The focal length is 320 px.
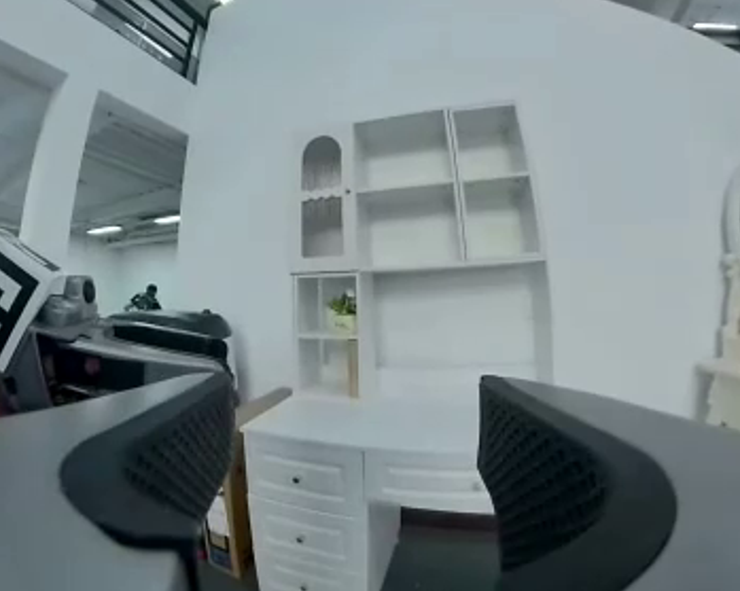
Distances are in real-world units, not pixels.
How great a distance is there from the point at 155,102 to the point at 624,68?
2.861m

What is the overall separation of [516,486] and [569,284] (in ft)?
4.630

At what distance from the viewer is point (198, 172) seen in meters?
1.909

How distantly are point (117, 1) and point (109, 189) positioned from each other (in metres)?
2.576

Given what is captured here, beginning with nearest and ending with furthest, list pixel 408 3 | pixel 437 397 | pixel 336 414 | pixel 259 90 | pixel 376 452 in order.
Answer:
pixel 376 452
pixel 336 414
pixel 437 397
pixel 408 3
pixel 259 90

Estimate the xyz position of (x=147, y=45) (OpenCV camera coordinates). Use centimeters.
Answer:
(-178.8, -190.2, 169.4)

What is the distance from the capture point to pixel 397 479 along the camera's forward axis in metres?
0.862

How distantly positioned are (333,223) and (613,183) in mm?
1229

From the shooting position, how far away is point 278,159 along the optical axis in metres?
1.668

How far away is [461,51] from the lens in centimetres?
132.1

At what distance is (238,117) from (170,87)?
677 millimetres

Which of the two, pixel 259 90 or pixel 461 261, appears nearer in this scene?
pixel 461 261

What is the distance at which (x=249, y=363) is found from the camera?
1757 millimetres

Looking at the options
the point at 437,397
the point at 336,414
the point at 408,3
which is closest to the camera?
the point at 336,414

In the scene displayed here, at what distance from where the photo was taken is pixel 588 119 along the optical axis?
116.5 centimetres

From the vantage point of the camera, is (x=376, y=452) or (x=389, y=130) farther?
(x=389, y=130)

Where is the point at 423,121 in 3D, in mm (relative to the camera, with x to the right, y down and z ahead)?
(239, -736, 1233)

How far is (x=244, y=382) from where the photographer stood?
177.3 cm

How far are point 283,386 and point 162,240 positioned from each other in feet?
13.960

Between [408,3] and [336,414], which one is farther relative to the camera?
[408,3]

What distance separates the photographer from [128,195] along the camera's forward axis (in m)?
3.652

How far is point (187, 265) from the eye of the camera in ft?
6.342

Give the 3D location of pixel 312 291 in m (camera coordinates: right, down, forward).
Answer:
(-0.251, -0.015, 1.410)
